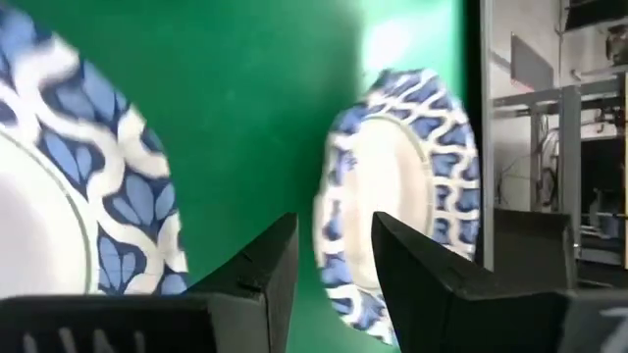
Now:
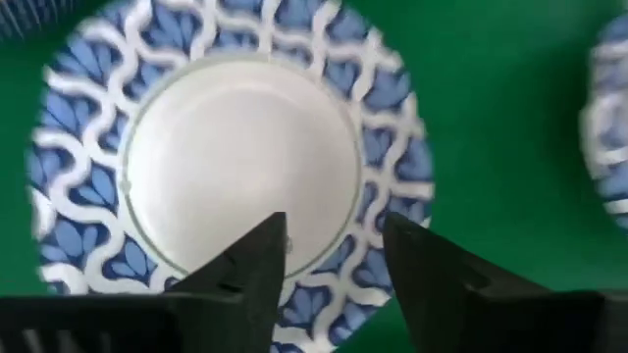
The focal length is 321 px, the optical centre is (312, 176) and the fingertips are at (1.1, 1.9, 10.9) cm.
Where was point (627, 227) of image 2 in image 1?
[340, 312]
